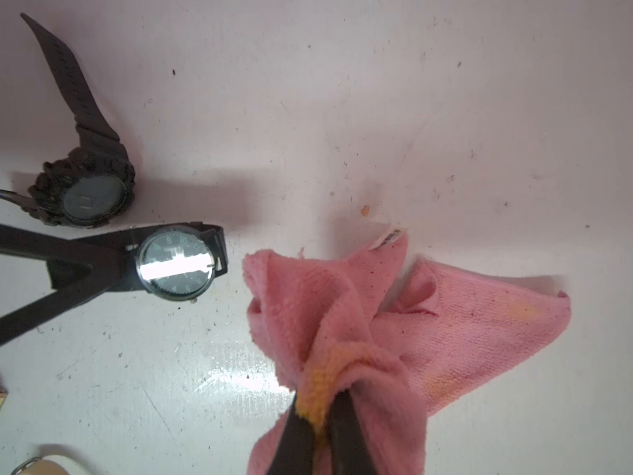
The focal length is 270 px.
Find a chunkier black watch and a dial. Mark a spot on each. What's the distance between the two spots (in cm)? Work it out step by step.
Chunkier black watch: pixel (80, 192), depth ≈ 17.0 cm
Dial: pixel (175, 258), depth ≈ 14.6 cm
Difference in the image plane ≈ 8.3 cm
Depth difference = 17.0 − 14.6 = 2.4 cm
Distance = √(difference in the image plane² + depth difference²) = √(8.3² + 2.4²) = 8.6 cm
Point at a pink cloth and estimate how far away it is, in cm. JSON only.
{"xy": [463, 325], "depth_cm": 18.2}
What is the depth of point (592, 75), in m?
0.181
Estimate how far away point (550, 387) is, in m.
0.185
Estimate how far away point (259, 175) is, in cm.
19.7
